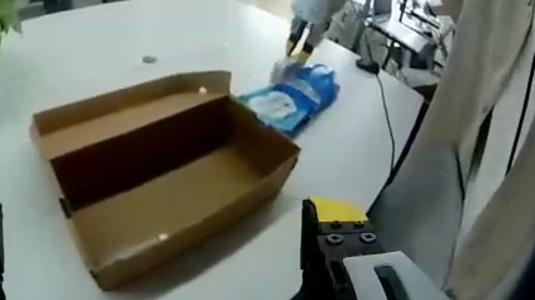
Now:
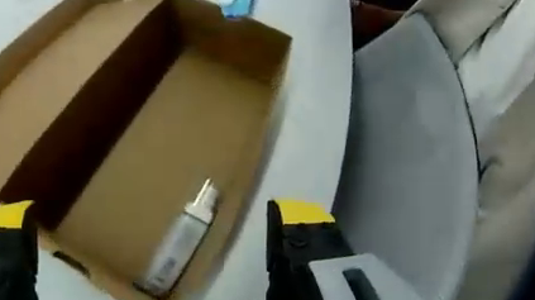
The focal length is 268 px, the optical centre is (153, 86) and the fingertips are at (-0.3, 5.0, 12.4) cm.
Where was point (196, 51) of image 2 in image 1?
[235, 146]
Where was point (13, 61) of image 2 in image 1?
[105, 103]
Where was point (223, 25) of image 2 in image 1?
[257, 129]
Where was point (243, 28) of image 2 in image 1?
[268, 135]
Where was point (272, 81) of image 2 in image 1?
[265, 178]
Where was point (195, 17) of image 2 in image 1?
[241, 119]
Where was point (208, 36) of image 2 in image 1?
[245, 136]
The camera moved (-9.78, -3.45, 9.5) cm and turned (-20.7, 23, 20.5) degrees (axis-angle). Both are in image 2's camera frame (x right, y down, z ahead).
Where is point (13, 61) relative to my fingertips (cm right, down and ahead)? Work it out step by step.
Same point in image 1: (105, 103)
Lens distortion: too large to triangulate
Depth ≈ 31.0 cm
Right of the camera ≈ -18.0 cm
Down from the camera ≈ -3.2 cm
Offset = (right, down, depth) − fingertips = (-18.0, -3.2, 31.0) − (-0.3, 5.0, 12.4) = (-17.7, -8.2, 18.6) cm
Between the fingers? no
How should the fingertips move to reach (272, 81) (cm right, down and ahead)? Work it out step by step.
Same point in image 1: (265, 178)
Lens distortion: too large to triangulate
Depth ≈ 31.7 cm
Right of the camera ≈ 15.2 cm
Down from the camera ≈ -0.6 cm
Offset = (right, down, depth) − fingertips = (15.2, -0.6, 31.7) − (-0.3, 5.0, 12.4) = (15.5, -5.6, 19.3) cm
Between the fingers? no
